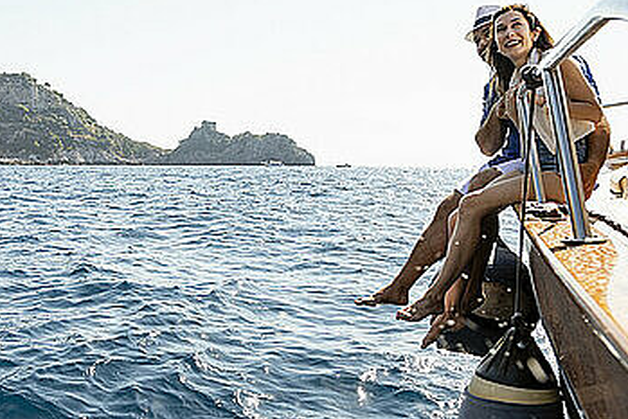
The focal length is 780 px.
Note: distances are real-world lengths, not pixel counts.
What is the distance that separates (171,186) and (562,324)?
46583 mm

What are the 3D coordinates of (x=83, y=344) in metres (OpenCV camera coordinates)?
(-2.00, 1.17, 6.69)

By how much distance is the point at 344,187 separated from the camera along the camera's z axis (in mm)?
48700

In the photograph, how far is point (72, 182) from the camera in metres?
51.2

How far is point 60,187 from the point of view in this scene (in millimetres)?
42150

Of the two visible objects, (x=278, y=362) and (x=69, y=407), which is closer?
(x=69, y=407)

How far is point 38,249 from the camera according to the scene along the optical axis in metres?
13.5

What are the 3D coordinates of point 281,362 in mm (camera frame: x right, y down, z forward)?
(-271, 1259, 6438)

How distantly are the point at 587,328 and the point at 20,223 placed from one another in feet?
61.2

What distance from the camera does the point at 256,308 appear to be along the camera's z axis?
857cm

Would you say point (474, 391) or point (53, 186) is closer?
point (474, 391)

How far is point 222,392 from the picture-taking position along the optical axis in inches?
218

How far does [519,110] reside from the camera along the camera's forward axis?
3362mm

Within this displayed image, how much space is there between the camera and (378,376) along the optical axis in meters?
6.08

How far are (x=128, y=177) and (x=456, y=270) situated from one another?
66.8m

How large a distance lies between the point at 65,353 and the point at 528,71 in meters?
4.91

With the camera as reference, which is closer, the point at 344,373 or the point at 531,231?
the point at 531,231

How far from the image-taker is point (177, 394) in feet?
17.7

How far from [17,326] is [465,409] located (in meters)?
5.90

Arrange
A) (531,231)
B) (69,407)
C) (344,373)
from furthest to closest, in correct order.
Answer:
(344,373) > (69,407) > (531,231)

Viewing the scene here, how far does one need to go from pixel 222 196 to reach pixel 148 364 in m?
28.3

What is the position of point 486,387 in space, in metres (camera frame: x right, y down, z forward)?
(0.54, 0.56, 2.49)

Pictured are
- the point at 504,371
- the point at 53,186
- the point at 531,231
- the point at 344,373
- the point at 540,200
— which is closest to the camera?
the point at 504,371
